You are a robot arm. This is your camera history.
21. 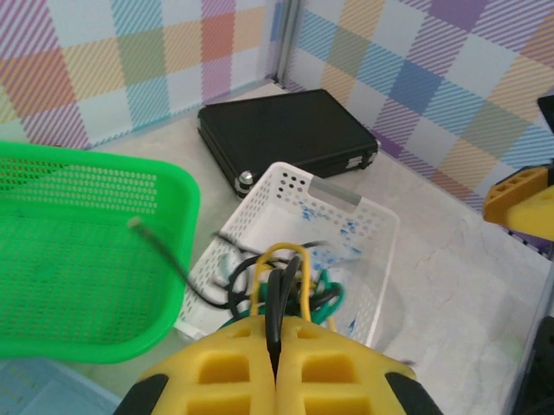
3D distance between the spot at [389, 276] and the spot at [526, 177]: 11.0 in.
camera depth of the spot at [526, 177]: 11.3 in.
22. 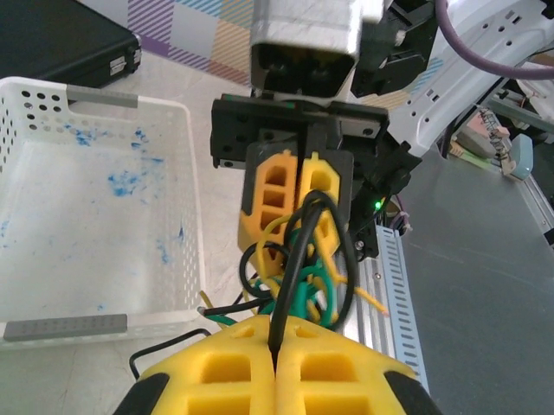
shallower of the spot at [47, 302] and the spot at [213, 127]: The spot at [213, 127].
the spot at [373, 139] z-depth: 7.9 in.
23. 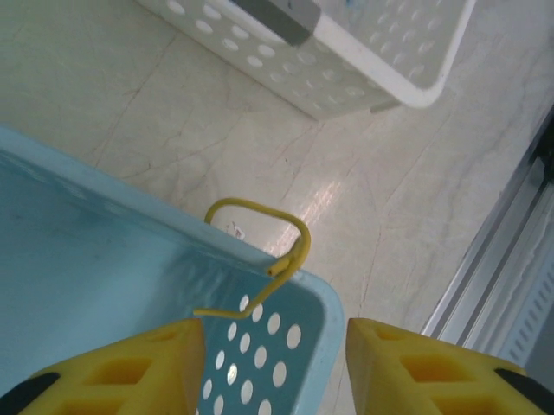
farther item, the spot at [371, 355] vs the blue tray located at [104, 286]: The blue tray located at [104, 286].
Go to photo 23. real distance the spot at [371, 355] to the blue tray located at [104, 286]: 5.4 in.
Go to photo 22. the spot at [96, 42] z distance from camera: 19.9 in.
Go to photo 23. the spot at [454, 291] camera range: 10.8 in.
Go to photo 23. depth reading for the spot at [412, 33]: 6.9 in.
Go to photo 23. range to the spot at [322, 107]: 7.7 in.
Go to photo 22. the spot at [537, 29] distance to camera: 13.7 in.
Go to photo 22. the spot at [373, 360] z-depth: 2.7 in.
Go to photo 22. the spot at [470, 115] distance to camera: 29.2 in.
